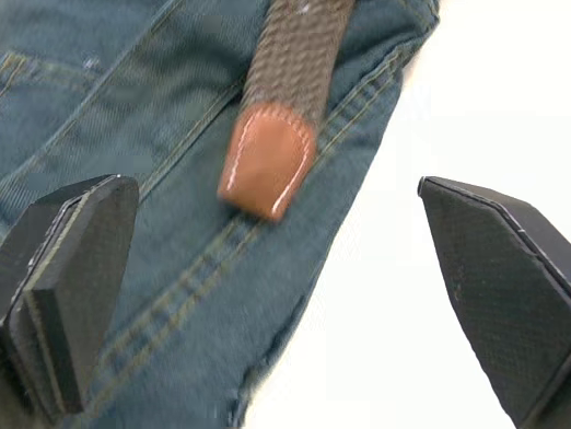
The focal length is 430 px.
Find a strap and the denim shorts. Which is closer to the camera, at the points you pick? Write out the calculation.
Strap: at (271, 150), depth ≈ 15.7 cm
Denim shorts: at (82, 41), depth ≈ 20.0 cm
Comparison: 15.7 < 20.0
Closer: strap
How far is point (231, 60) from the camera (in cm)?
17.7
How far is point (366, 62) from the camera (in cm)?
18.0
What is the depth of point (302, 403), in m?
0.15
